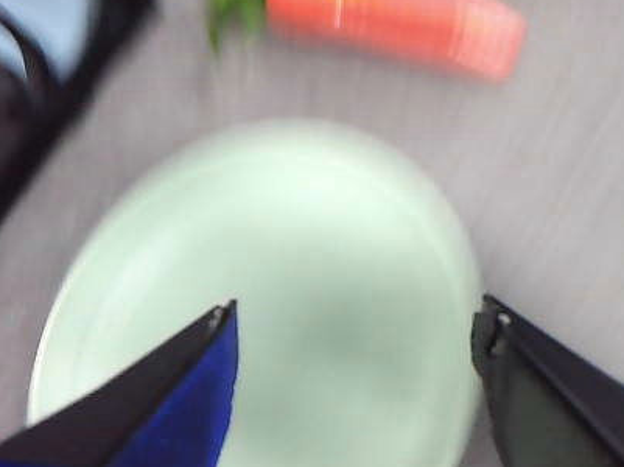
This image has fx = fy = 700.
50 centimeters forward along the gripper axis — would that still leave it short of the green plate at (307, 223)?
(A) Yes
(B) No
(B) No
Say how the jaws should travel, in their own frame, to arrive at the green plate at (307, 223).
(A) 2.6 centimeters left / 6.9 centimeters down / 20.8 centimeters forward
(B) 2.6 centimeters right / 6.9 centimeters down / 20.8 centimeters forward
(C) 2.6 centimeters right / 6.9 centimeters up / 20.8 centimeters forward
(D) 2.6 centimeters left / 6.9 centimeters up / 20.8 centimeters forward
(A) 2.6 centimeters left / 6.9 centimeters down / 20.8 centimeters forward
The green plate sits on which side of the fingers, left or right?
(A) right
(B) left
(B) left
